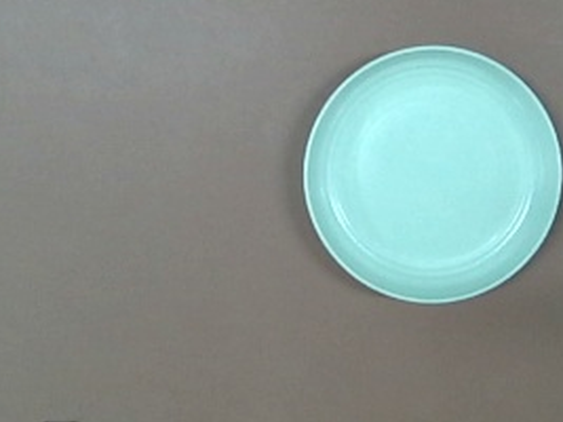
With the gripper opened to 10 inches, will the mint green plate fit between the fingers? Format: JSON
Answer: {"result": true}
